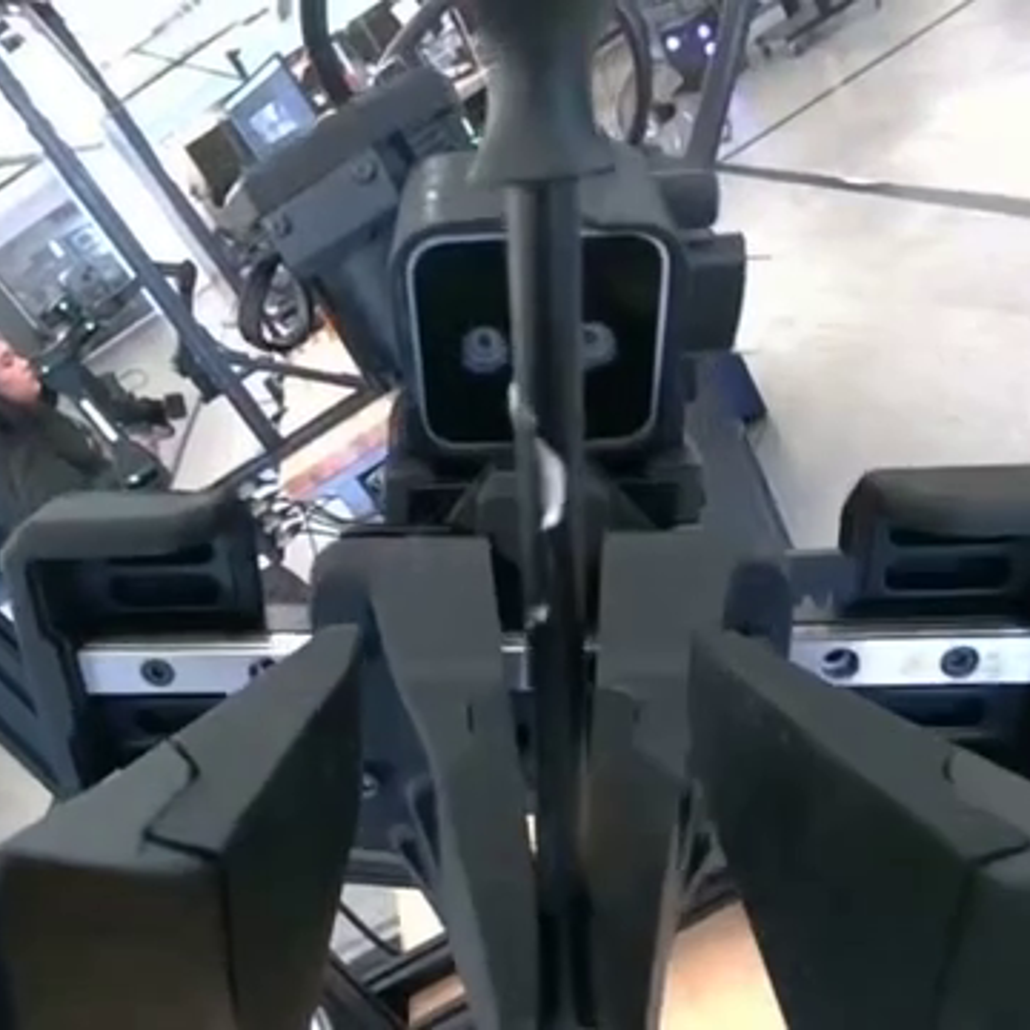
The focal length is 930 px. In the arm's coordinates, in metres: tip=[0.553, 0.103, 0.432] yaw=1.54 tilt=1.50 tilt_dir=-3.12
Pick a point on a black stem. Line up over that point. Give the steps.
Black stem: pixel (565, 945)
Going straight down, the gripper lands at: (620, 776)
Error right in the picture ≈ -0.012 m
Error up in the picture ≈ -0.017 m
Picture right, in the arm's axes = (cos(yaw), sin(yaw)) = (cos(1.54), sin(1.54)) = (0.031, 1.000)
Picture up, in the arm's axes = (-sin(yaw), cos(yaw)) = (-1.000, 0.031)
Move = error right × picture right + error up × picture up = -0.012 × (0.031, 1.000) + (-0.017) × (-1.000, 0.031) = (0.017, -0.013) m
New position = tip + move = (0.553, 0.103) + (0.017, -0.013) = (0.570, 0.090) m
Length of the move = √(0.017² + (-0.013)²) = 0.021 m
Already lined up (within 0.02 m)? 0.021 ≥ 0.02, so no
